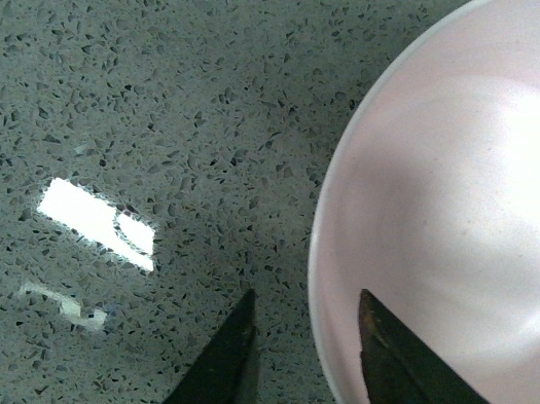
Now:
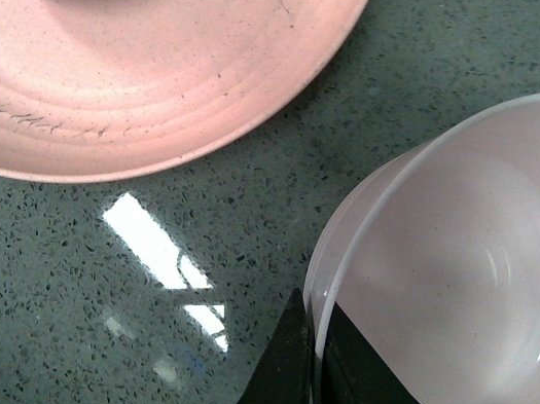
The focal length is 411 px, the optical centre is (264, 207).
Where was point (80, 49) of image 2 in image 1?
out of view
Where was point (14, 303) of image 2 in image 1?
out of view
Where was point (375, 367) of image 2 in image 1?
on the gripper
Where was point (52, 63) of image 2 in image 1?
out of view
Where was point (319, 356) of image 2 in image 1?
on the gripper
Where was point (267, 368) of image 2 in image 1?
on the gripper
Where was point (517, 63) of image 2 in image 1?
out of view
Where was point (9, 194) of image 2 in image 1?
out of view
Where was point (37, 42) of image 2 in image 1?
out of view
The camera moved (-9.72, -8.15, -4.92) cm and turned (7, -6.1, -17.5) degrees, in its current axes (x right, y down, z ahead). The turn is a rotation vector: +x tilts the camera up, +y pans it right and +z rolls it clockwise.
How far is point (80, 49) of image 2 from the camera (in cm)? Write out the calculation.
Match in image 1: out of view, so can't triangulate
Depth by eye ≈ 16.6 cm
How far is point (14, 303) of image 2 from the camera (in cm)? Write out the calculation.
Match in image 1: out of view, so can't triangulate
Depth by eye ≈ 16.5 cm
